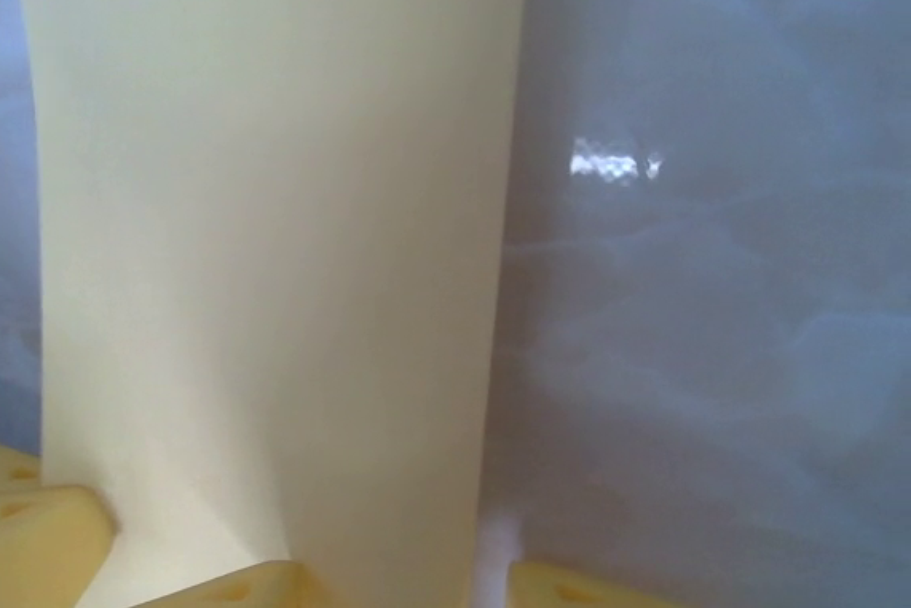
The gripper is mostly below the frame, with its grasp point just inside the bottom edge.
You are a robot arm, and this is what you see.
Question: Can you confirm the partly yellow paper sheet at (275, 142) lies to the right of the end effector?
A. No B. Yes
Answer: A. No

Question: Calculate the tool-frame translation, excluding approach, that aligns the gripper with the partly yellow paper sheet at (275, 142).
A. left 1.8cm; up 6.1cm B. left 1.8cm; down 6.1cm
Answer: A. left 1.8cm; up 6.1cm

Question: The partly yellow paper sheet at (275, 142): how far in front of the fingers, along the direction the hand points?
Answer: 2.2cm.

